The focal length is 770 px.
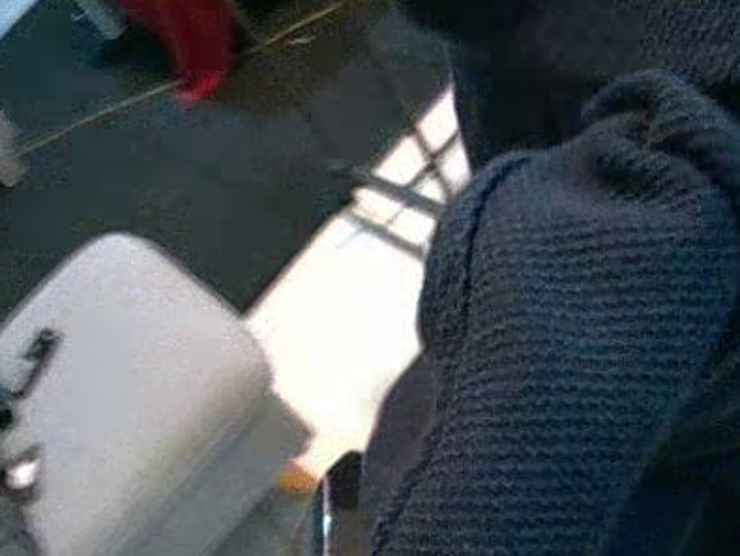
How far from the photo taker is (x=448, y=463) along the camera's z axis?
0.185ft

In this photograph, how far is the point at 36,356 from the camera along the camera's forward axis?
1.130 metres

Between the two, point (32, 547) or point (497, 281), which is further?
point (32, 547)

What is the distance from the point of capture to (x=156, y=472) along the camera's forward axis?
2.971 feet

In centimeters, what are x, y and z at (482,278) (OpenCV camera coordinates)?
(0.9, 0.0, 6.0)

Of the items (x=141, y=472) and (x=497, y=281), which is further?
(x=141, y=472)

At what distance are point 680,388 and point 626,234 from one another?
12 mm

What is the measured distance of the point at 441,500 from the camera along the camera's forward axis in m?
0.055

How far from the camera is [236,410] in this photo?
93.3cm

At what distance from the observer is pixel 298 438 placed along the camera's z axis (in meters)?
1.083

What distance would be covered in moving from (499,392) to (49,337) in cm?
120.8

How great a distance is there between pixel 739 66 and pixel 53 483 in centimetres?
103.6

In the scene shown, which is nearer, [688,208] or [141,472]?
[688,208]

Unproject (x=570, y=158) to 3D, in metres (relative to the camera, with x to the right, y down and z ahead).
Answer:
(0.017, -0.010, 0.066)

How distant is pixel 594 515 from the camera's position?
5.4 cm

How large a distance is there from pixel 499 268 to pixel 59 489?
101.7 cm

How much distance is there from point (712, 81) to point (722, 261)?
1.9cm

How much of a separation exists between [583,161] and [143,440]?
938mm

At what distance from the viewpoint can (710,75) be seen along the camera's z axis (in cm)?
6.7

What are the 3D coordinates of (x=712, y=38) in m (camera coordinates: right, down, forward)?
(0.028, -0.020, 0.067)

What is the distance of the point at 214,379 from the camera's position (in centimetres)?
93.9
